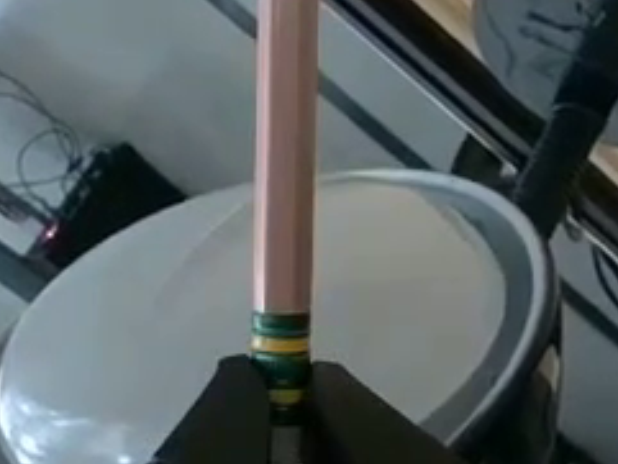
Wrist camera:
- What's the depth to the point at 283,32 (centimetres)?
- Roughly 9.6 cm.
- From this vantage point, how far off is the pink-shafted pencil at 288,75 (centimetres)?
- It's roughly 9.6 cm from the lens.
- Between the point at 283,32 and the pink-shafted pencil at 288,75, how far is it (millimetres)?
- Approximately 5 mm.
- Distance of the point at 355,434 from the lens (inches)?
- It's 3.2 in away.
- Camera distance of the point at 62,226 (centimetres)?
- About 265.2 cm.
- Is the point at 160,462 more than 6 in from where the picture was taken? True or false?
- False
